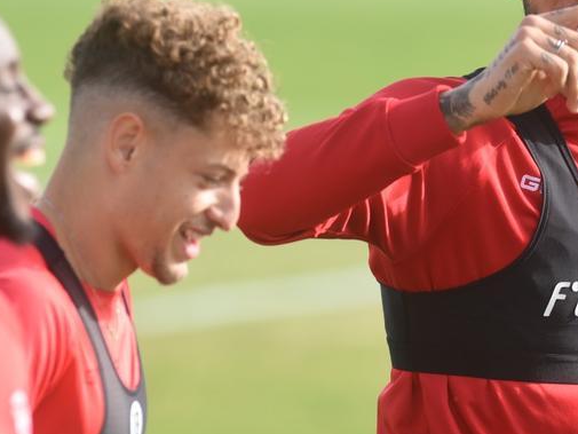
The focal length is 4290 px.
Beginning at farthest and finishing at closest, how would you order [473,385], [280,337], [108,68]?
[280,337] → [473,385] → [108,68]

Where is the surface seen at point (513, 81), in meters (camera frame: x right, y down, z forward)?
(0.44, -0.26, 8.37)

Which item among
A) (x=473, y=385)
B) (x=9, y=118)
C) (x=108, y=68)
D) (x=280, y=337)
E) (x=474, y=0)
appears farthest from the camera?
(x=474, y=0)

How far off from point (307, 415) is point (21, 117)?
648 inches

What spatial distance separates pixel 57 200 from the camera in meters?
8.32

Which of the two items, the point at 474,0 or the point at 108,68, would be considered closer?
the point at 108,68

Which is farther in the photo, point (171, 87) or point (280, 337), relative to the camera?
point (280, 337)

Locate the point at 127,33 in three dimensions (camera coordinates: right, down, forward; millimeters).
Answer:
(-307, -349, 8166)

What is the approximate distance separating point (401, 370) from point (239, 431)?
1281 centimetres

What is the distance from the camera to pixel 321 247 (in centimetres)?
3209

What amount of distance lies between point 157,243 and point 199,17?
17.4 inches

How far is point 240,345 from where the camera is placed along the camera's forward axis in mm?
26194

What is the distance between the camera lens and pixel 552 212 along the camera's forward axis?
32.2 ft

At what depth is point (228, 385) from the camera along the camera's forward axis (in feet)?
80.9

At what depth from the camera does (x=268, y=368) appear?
83.4 feet

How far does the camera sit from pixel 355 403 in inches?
939

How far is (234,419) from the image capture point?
2321 cm

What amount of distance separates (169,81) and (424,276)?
1.90 metres

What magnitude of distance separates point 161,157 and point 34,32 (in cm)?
4232

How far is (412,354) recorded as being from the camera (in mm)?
9936

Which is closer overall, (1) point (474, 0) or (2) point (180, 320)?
(2) point (180, 320)

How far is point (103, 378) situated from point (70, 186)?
1.38 ft

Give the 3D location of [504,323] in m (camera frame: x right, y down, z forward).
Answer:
(0.49, 0.24, 9.72)
